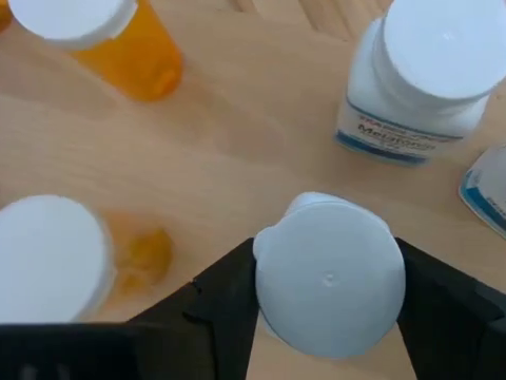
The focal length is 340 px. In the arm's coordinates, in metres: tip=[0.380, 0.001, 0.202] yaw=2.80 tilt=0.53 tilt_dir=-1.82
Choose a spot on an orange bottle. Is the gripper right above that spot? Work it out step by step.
Orange bottle: pixel (111, 32)
Spot straight below the gripper: (327, 249)
Gap right in the picture: about -0.078 m
Gap up in the picture: about 0.078 m
Picture right, in the arm's axes = (cos(yaw), sin(yaw)) = (cos(2.80), sin(2.80)) = (-0.942, 0.335)
Picture up, in the arm's axes = (-sin(yaw), cos(yaw)) = (-0.335, -0.942)
Move = gap right * picture right + gap up * picture up = -0.078 * (-0.942, 0.335) + 0.078 * (-0.335, -0.942) = (0.047, -0.100) m
Target = tip + move = (0.380, 0.001) + (0.047, -0.100) = (0.427, -0.099) m
Length of the move = sqrt(0.047^2 + (-0.100)^2) = 0.110 m
Lined up (within 0.02 m)? 0.110 >= 0.02, so no
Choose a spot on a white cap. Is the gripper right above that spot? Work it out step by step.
White cap: pixel (76, 24)
Spot straight below the gripper: (327, 249)
Gap right in the picture: about -0.087 m
Gap up in the picture: about 0.077 m
Picture right, in the arm's axes = (cos(yaw), sin(yaw)) = (cos(2.80), sin(2.80)) = (-0.942, 0.335)
Picture up, in the arm's axes = (-sin(yaw), cos(yaw)) = (-0.335, -0.942)
Move = gap right * picture right + gap up * picture up = -0.087 * (-0.942, 0.335) + 0.077 * (-0.335, -0.942) = (0.056, -0.102) m
Target = tip + move = (0.380, 0.001) + (0.056, -0.102) = (0.436, -0.101) m
Length of the move = sqrt(0.056^2 + (-0.102)^2) = 0.116 m
Lined up (within 0.02 m)? 0.116 >= 0.02, so no
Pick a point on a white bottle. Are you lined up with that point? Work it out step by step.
White bottle: pixel (436, 53)
Spot straight below the gripper: (327, 249)
Gap right in the picture: about 0.032 m
Gap up in the picture: about 0.056 m
Picture right, in the arm's axes = (cos(yaw), sin(yaw)) = (cos(2.80), sin(2.80)) = (-0.942, 0.335)
Picture up, in the arm's axes = (-sin(yaw), cos(yaw)) = (-0.335, -0.942)
Move = gap right * picture right + gap up * picture up = 0.032 * (-0.942, 0.335) + 0.056 * (-0.335, -0.942) = (-0.049, -0.042) m
Target = tip + move = (0.380, 0.001) + (-0.049, -0.042) = (0.331, -0.041) m
Length of the move = sqrt((-0.049)^2 + (-0.042)^2) = 0.065 m
Lined up (within 0.02 m)? 0.065 >= 0.02, so no
